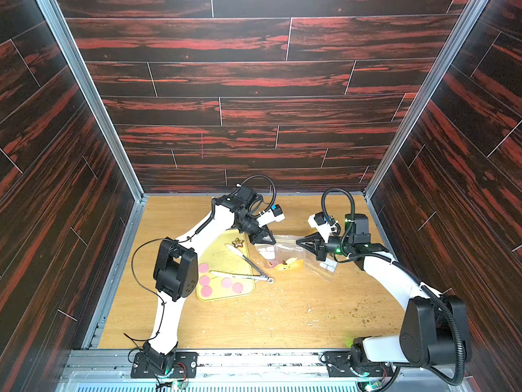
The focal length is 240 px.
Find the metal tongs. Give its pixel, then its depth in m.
(260, 276), 0.910 m
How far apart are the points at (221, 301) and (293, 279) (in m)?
0.287
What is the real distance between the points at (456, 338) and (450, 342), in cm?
8.5
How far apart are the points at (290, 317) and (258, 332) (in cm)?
12.5
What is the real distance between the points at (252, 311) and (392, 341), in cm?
44.6
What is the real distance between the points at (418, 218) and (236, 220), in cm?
70.2
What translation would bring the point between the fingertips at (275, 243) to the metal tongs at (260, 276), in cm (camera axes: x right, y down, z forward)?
-4.7, 13.1, 6.3
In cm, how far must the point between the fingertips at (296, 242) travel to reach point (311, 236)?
6.1
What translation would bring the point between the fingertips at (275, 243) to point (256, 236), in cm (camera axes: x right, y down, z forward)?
-7.2, -3.3, -6.8
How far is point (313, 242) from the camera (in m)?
0.766
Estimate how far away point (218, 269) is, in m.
0.967
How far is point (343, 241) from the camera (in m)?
0.700
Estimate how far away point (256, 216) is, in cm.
78.5
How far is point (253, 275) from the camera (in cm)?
93.1
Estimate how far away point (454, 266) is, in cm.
74.7
